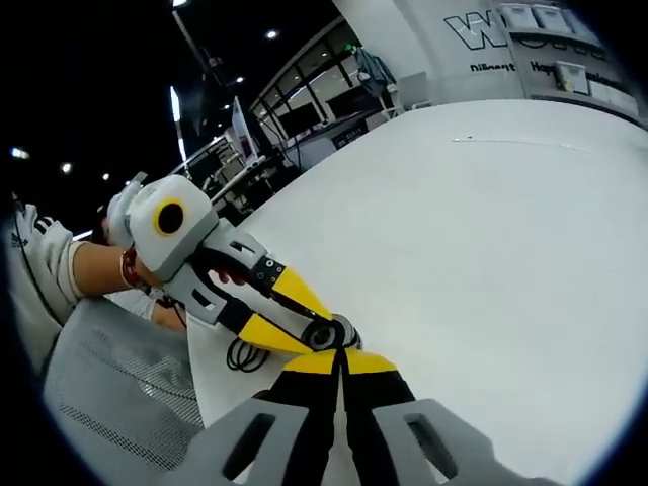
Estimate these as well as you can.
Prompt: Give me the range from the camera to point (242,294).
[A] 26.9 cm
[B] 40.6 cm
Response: A

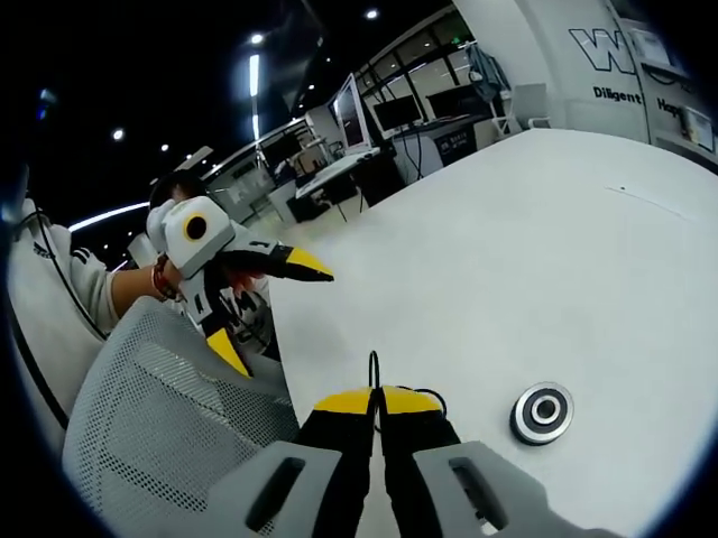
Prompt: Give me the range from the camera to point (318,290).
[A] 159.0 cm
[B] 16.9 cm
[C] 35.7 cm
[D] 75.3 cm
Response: C

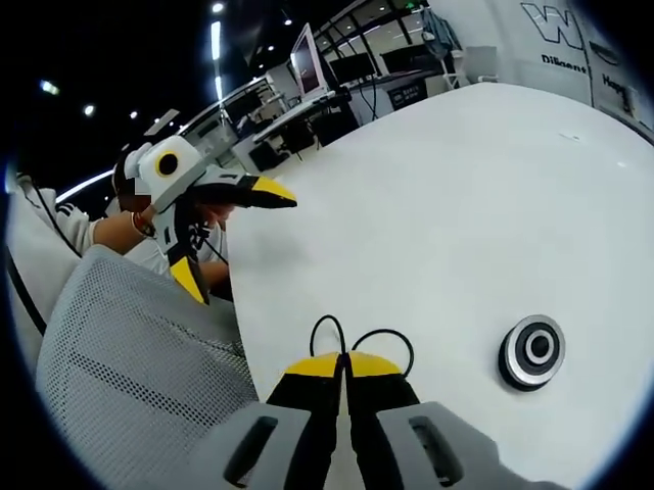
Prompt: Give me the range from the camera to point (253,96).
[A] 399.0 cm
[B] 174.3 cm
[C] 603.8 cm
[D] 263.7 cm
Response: D

